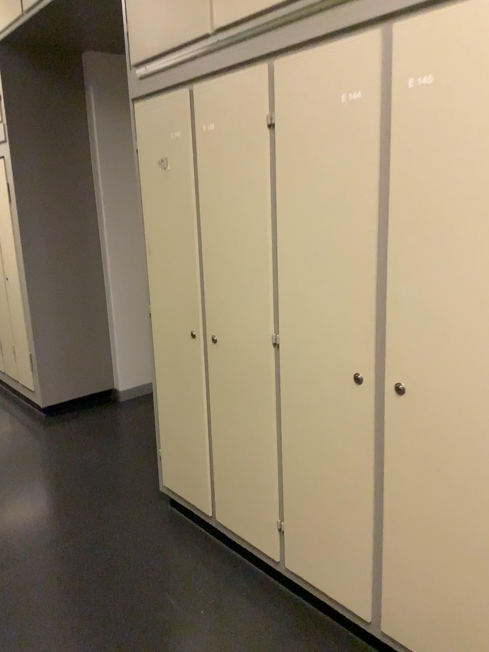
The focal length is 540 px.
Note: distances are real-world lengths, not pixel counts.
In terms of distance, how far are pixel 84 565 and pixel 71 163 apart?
2583mm

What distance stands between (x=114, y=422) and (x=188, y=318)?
1.71m

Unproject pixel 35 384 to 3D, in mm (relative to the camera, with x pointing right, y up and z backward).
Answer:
(-1439, -455, -3752)

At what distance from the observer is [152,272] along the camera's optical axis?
2193 mm

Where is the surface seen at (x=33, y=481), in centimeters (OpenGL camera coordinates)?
(-111, -86, -286)

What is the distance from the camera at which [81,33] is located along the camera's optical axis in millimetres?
3201

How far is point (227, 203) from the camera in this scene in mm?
1859

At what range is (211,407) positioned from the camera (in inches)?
85.0

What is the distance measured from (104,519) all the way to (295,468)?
1134 mm

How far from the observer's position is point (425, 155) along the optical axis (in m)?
1.27

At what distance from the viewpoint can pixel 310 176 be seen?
155 cm

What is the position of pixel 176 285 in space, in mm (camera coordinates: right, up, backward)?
(-271, 134, -2166)

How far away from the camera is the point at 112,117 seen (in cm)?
376

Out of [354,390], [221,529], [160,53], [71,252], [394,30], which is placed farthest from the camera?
[71,252]

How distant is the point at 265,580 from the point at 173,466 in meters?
0.66

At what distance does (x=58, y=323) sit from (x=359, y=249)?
2792 millimetres

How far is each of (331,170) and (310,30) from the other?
38 centimetres

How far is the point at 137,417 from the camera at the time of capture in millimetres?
3664

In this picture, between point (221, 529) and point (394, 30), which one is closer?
point (394, 30)

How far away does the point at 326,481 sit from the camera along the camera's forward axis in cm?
172

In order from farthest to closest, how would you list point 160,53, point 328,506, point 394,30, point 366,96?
point 160,53, point 328,506, point 366,96, point 394,30

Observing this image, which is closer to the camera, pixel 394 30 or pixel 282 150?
pixel 394 30

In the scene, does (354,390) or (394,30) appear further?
(354,390)
